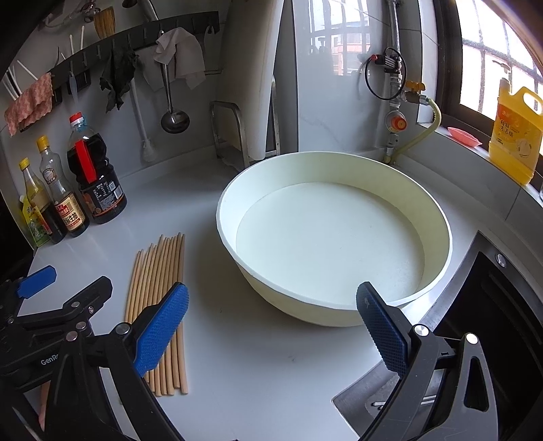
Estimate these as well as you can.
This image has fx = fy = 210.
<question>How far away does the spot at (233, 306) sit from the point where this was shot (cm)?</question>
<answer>22.7</answer>
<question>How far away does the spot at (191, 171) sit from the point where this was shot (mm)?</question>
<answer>507</answer>
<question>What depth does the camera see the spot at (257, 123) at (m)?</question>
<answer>0.312</answer>
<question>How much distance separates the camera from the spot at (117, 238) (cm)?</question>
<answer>32.6</answer>
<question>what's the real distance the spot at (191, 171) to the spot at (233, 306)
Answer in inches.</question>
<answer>16.1</answer>
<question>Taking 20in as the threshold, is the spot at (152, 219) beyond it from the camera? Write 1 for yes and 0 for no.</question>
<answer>0</answer>
